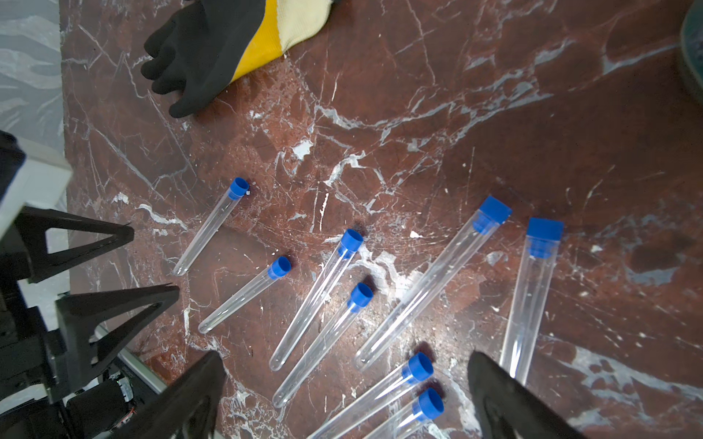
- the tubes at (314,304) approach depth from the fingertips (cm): 11
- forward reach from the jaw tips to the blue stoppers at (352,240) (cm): 10
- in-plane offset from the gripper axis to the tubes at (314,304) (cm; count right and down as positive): (-3, 8)
